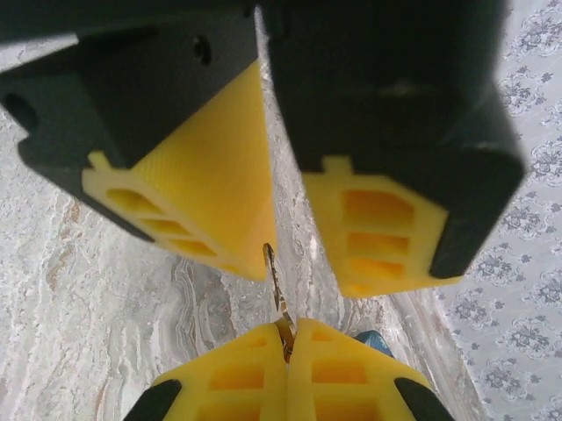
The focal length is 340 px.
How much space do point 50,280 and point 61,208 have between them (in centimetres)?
5.8

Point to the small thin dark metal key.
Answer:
(277, 284)

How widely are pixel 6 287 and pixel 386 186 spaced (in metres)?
0.276

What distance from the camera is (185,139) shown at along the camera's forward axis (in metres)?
0.069

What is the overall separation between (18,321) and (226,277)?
0.165m

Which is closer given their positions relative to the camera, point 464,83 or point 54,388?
point 464,83

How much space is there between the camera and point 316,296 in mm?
407

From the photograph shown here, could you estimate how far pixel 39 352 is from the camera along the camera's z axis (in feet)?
0.736

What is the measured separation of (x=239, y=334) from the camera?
32.2 centimetres

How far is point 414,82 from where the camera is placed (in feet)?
0.096

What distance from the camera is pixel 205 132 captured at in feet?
0.246

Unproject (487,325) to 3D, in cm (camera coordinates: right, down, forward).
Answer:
(34.0, 19.0, 56.1)

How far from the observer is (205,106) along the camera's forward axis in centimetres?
7.4

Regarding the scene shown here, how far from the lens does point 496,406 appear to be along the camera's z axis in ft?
1.841

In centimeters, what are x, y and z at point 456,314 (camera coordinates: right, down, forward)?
(30.4, 18.1, 59.4)

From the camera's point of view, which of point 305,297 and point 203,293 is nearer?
point 203,293

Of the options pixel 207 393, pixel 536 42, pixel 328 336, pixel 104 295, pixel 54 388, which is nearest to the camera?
pixel 207 393
